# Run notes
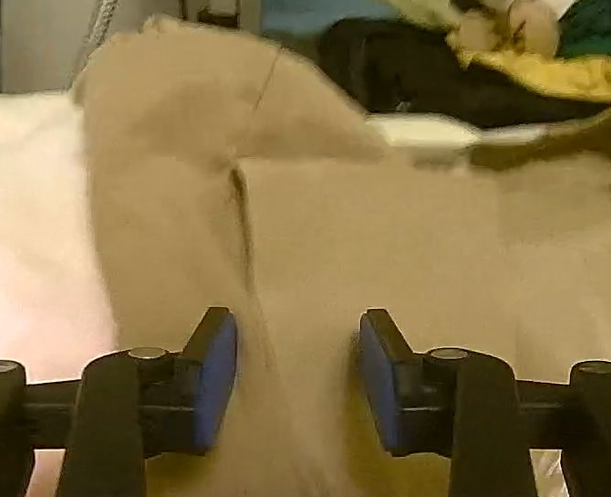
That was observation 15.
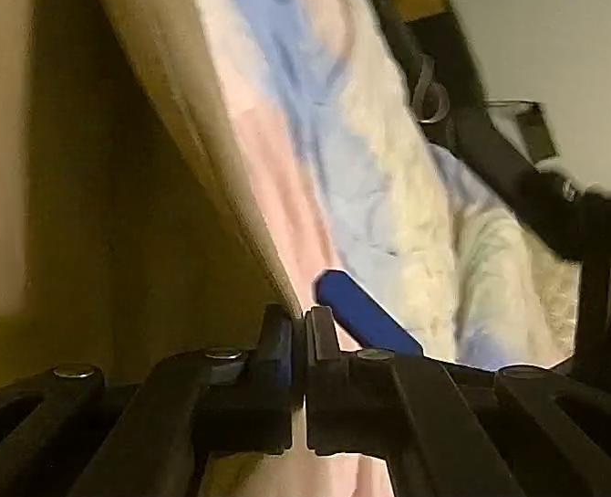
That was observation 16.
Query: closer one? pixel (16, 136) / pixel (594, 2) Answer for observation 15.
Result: Pixel (16, 136)
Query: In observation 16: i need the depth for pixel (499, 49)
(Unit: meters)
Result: Approx. 2.031 m
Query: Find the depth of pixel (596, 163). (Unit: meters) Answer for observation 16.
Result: Approx. 1.757 m
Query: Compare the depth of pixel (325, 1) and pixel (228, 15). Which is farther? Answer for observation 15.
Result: Pixel (325, 1)
